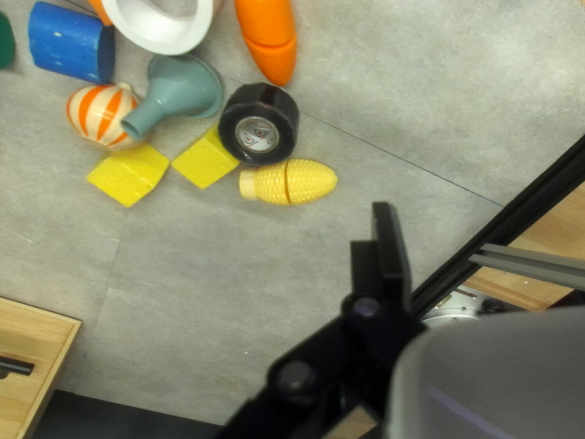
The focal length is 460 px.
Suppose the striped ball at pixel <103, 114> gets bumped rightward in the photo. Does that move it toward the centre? yes
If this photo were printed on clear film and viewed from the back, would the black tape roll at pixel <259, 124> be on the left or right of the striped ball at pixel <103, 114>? left
